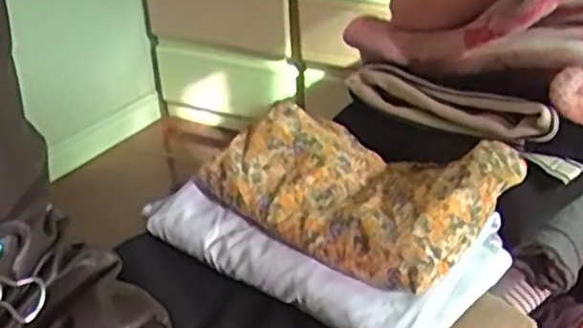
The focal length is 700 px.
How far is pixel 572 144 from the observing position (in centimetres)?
55.0

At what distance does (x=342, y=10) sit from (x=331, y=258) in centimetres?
134.7

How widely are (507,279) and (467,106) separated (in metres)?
0.17

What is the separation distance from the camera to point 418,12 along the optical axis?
66.0cm

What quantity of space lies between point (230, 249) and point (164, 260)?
2.71 inches

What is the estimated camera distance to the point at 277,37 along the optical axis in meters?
1.96

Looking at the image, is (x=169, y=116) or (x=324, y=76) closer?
(x=324, y=76)

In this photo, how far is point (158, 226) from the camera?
1.970ft

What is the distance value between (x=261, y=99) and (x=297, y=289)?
1545 millimetres

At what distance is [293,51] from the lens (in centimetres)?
191.4

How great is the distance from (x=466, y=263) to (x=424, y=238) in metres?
0.08

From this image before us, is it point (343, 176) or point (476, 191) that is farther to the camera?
point (343, 176)

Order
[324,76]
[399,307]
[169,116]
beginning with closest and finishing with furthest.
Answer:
[399,307] → [324,76] → [169,116]

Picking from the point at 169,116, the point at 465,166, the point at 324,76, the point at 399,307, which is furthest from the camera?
the point at 169,116

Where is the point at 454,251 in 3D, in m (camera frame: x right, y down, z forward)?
(0.117, 0.063, 0.503)

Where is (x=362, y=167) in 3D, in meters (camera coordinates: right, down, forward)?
(0.061, 0.003, 0.601)

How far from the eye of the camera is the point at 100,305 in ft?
1.33

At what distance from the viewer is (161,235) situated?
0.59 metres

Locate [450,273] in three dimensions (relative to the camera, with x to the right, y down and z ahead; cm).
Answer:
(11.7, 8.0, 51.6)

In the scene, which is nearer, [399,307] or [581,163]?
[399,307]

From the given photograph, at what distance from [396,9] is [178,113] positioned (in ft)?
5.44

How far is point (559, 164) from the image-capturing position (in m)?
0.56

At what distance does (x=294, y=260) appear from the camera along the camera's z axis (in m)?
0.53
